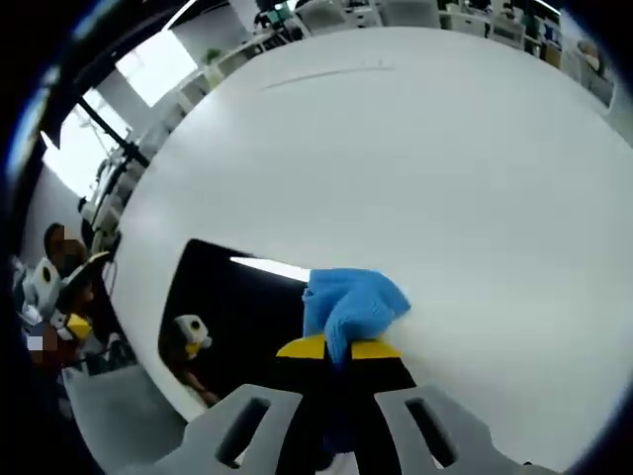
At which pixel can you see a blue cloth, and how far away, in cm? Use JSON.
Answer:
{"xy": [351, 302], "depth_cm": 9.9}

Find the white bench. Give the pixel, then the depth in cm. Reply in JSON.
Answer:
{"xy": [395, 148], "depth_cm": 18.2}

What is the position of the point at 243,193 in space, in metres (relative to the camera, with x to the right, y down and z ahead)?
(-0.095, -0.055, 0.219)

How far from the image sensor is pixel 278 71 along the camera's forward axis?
1.353ft

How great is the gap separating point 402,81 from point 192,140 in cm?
46.4

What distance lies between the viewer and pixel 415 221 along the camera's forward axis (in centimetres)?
14.8

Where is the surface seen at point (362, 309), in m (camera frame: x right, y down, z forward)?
(0.016, 0.032, 0.094)

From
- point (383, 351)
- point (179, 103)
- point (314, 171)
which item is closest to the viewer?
point (383, 351)

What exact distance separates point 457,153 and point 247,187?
0.226 metres

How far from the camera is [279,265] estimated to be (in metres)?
0.163

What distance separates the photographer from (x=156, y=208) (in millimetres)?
305

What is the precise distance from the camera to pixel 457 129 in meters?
0.172

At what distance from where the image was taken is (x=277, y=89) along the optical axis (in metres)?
0.338

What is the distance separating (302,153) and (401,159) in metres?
0.107

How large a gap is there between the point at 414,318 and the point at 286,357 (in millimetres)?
87

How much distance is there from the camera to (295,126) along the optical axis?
0.248m

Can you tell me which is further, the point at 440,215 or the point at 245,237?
the point at 245,237

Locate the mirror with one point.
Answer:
(238, 317)

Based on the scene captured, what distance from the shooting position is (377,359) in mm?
75

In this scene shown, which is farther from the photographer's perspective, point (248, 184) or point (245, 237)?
point (248, 184)
